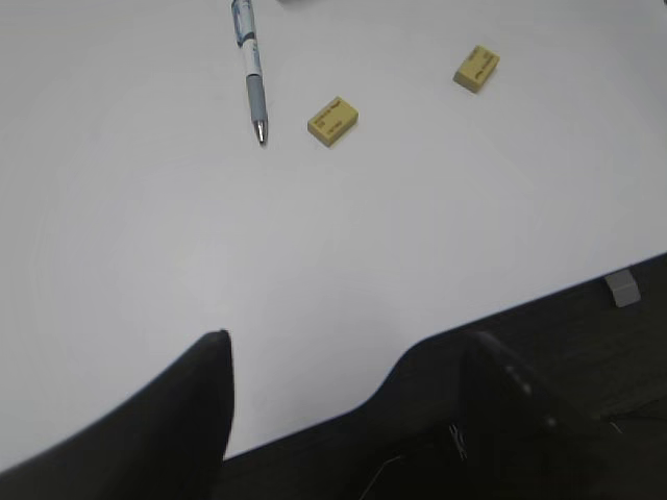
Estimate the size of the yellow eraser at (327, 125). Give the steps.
True span ≈ 3.3 cm
Opposite edges: (316, 137), (349, 105)
Span in the image = √((349 - 316)² + (137 - 105)²) = 46 px
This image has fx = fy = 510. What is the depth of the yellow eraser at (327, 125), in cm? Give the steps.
Distance from the camera = focal length · true span / span in the image = 510 · 3.3 / 46 = 36.6 cm
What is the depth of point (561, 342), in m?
1.063
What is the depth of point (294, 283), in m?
0.325
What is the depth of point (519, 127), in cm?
38.1
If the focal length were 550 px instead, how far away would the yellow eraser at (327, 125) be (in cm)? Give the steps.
Distance from the camera = focal length · true span / span in the image = 550 · 3.3 / 46 = 39.5 cm
